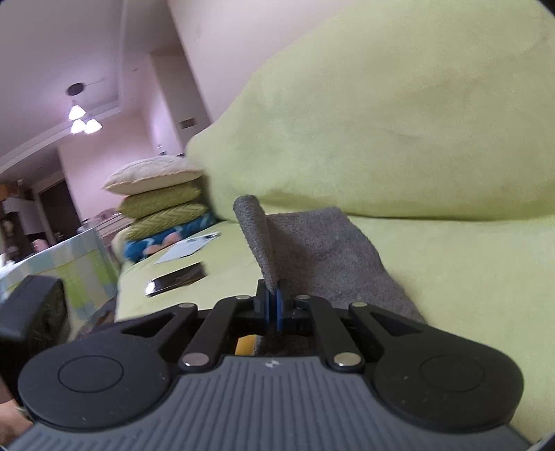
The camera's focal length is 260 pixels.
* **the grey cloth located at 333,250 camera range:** 0.188 m.
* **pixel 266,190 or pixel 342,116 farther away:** Pixel 266,190.
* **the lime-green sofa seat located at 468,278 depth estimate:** 0.204 m.
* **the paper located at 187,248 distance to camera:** 0.818 m.
